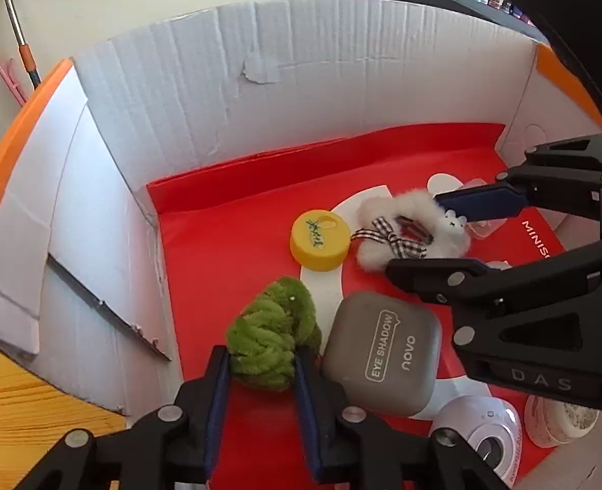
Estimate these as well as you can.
Could you check which is nearer to the camera, the spot at pixel (325,76) or the spot at pixel (153,325)? Answer in a sentence.
=> The spot at pixel (153,325) is closer to the camera.
In this picture, how far from the camera is the spot at pixel (399,49) (inches)? Answer in a sentence.
=> The depth is 5.5 inches.
the spot at pixel (463,422) vs the spot at pixel (177,340), which is further away
Answer in a sentence.
=> That's the spot at pixel (177,340).
If I'm looking through this camera, how far away is the spot at pixel (35,404) (inches)? Answer in a sentence.
=> It's 4.3 inches away.
Work out how far the spot at pixel (390,401) is from the camera's viewpoint. In inches, please. Answer in a sentence.
=> It's about 4.2 inches away.
How far is the spot at pixel (325,76) located from the spot at pixel (35,404) (inches)? Tell me briefly.
=> Estimated: 9.3 inches.
What's the as-the-crow-flies distance from the spot at pixel (399,49) to the spot at pixel (463,422) (inches)? Tell me briefly.
=> About 6.9 inches, straight-line.
